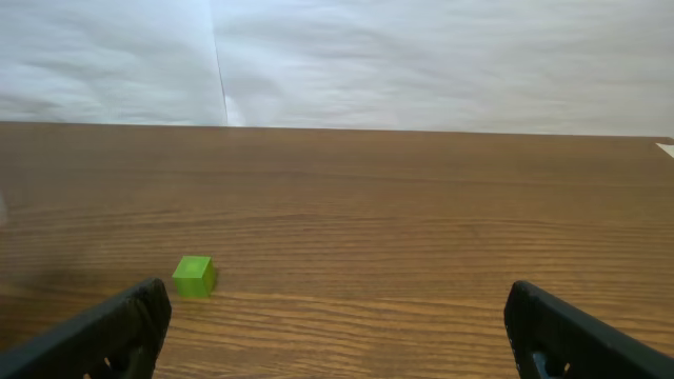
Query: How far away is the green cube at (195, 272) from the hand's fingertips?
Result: 9.3 in
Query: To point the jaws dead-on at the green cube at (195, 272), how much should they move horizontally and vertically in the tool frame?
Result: left by 4.9 in, down by 5.1 in
